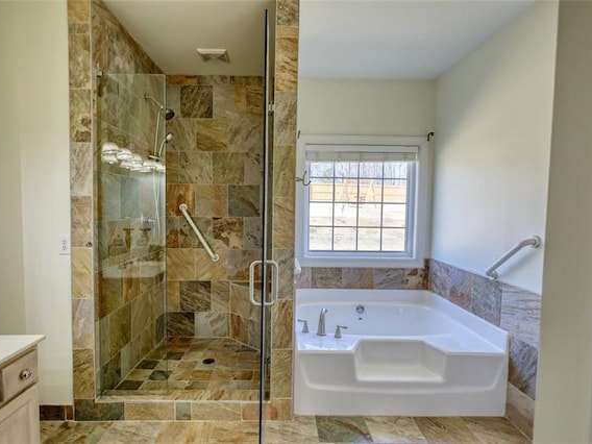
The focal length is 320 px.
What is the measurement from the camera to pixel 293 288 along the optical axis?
1.98 meters

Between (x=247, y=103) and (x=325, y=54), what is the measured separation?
84 cm

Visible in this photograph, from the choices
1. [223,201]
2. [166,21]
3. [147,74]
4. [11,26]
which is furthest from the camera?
[223,201]

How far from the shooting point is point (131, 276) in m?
2.43

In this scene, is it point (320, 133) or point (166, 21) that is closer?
point (166, 21)

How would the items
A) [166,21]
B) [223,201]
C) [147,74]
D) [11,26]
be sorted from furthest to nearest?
[223,201]
[147,74]
[166,21]
[11,26]

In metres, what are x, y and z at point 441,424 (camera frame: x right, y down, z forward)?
(0.92, 1.29, 2.06)

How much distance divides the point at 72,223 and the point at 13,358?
0.95 m

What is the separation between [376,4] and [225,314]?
2.82 metres

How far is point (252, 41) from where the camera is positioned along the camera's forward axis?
2.39 m

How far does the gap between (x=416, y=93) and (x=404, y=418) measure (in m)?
2.85

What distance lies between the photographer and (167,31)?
7.43 feet

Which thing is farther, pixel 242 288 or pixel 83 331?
pixel 242 288

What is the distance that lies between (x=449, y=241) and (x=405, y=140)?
108 cm

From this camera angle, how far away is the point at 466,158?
275cm

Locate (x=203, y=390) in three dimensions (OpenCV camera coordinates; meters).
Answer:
(-0.64, 1.16, 2.16)

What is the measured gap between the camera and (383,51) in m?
2.63

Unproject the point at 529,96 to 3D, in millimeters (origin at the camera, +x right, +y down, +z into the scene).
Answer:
(1494, -804, 2089)

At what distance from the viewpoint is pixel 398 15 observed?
215 centimetres

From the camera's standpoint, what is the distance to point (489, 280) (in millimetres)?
2405

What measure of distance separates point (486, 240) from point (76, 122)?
2.93 metres

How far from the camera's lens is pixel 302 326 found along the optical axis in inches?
105

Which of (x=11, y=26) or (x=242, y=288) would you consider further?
(x=242, y=288)
